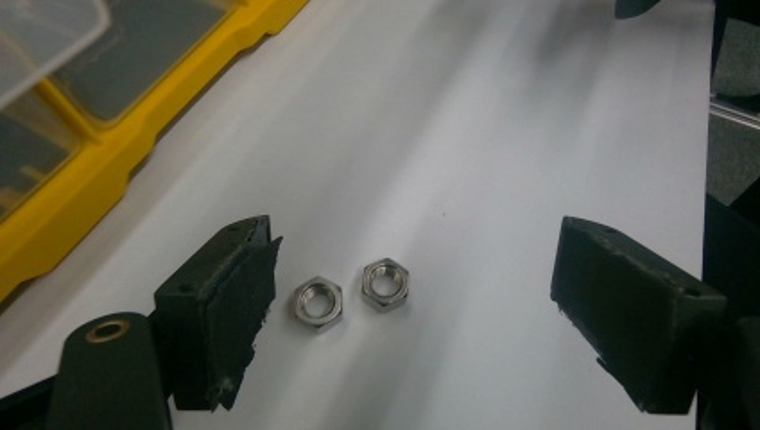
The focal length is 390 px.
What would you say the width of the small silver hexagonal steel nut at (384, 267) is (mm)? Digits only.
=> 20
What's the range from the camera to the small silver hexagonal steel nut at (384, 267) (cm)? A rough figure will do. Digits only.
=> 18
